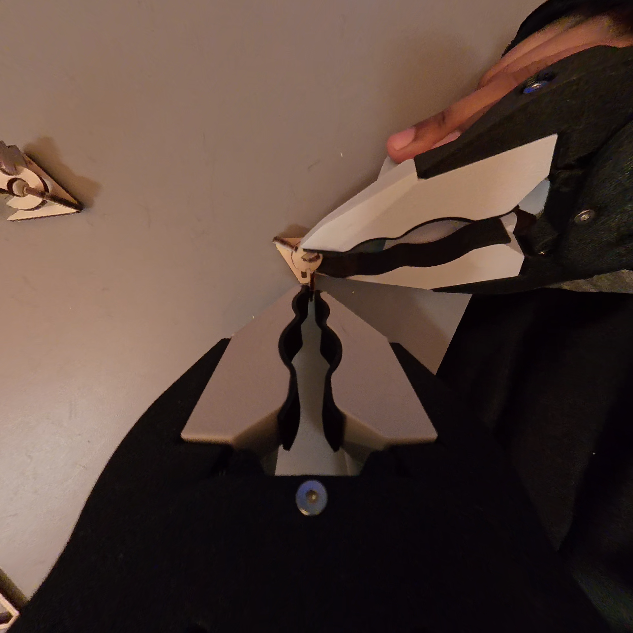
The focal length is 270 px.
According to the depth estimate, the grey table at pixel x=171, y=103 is 130 mm from the camera.
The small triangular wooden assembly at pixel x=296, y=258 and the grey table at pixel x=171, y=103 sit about 95 mm from each other.
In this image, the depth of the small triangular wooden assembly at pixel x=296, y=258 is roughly 148 mm.
